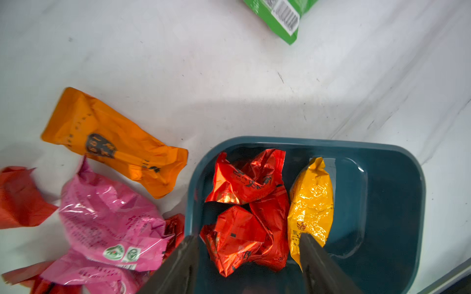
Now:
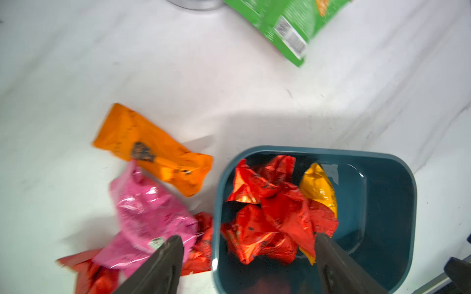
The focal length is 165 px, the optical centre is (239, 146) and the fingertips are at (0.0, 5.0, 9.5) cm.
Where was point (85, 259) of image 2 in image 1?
[32, 275]
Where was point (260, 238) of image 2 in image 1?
[242, 248]
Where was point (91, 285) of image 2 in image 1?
out of view
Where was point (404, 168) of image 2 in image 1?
[411, 160]
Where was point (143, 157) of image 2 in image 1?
[102, 152]
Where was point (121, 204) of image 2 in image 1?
[67, 209]
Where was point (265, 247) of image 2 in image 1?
[250, 255]
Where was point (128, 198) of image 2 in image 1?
[75, 201]
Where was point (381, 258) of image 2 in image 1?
[385, 262]
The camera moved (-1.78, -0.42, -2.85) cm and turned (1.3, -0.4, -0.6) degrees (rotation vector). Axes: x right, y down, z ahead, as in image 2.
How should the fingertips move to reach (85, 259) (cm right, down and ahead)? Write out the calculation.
Match in image 1: (32, 275)
Lens distortion: small
With the camera's turn undone = (32, 275) rotated by (-1.3, 0.4, 0.6) degrees = (30, 278)
Disparity in x = 30 − 85 = -55 px
Pixels from centre = 30 − 239 = -209 px
Depth = (focal length × move right − pixels from centre × move ahead) ÷ disparity = (165 × (-1.78) − (-209) × (-2.85)) ÷ (-55) = (-293.7 − 595.65) ÷ (-55) = -889.35 ÷ (-55) = 16.2 cm
Right of the camera ≈ -15.1 cm
Down from the camera ≈ 10.5 cm
From the fingertips = (right, down, depth) − fingertips = (-15.1, 10.5, 16.2) − (0.0, 5.0, 9.5) = (-15.1, 5.5, 6.7) cm
If I closed now, would that point be between the fingertips? no
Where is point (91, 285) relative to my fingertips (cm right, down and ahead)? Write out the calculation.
Match in image 1: out of view, so can't triangulate
Depth ≈ 16.1 cm
Right of the camera ≈ -14.5 cm
Down from the camera ≈ 12.8 cm
From the fingertips = (right, down, depth) − fingertips = (-14.5, 12.8, 16.1) − (0.0, 5.0, 9.5) = (-14.5, 7.8, 6.6) cm
If I closed now, would that point be between the fingertips? no
